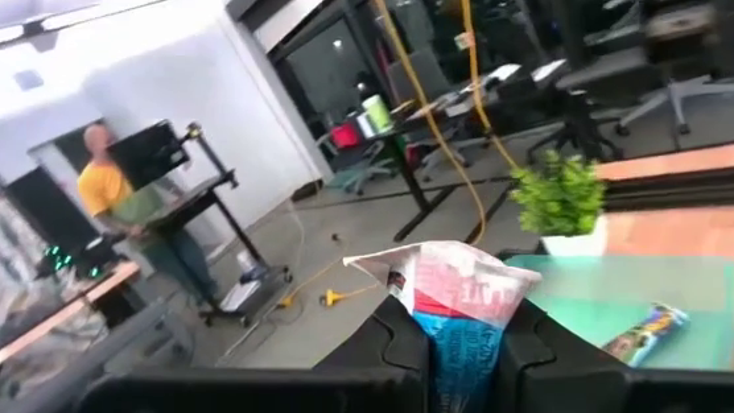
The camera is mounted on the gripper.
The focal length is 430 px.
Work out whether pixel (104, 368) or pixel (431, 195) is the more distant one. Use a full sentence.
Depth comparison of pixel (104, 368) and pixel (431, 195): the farther is pixel (431, 195).

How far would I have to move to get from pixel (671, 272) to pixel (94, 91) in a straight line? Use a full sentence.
Between pixel (671, 272) and pixel (94, 91), the distance is 4.7 meters.

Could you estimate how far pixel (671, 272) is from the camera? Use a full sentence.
From where the picture was taken, pixel (671, 272) is about 0.4 meters away.

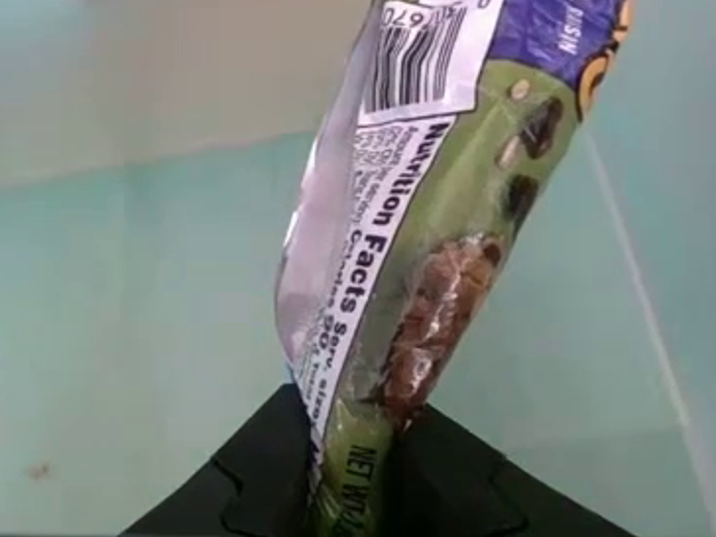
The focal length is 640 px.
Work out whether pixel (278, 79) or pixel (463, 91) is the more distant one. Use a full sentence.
Depth comparison of pixel (278, 79) and pixel (463, 91): the farther is pixel (278, 79).

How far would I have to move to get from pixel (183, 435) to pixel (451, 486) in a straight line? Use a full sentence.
Between pixel (183, 435) and pixel (451, 486), the distance is 0.1 meters.

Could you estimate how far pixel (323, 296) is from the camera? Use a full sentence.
From where the picture was taken, pixel (323, 296) is about 0.1 meters away.

